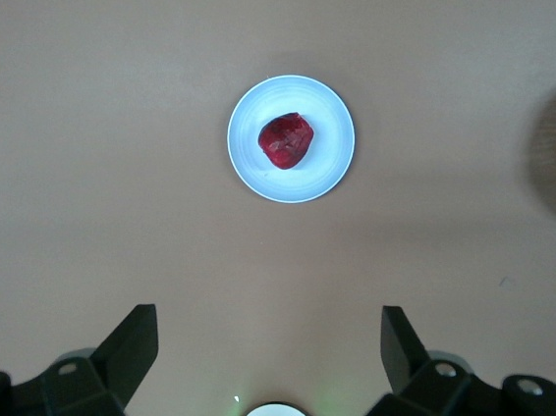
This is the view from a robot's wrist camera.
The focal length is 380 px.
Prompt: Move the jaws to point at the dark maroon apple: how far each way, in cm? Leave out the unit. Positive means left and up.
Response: (0.0, 9.8)

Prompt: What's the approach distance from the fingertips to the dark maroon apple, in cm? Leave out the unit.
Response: 39.3

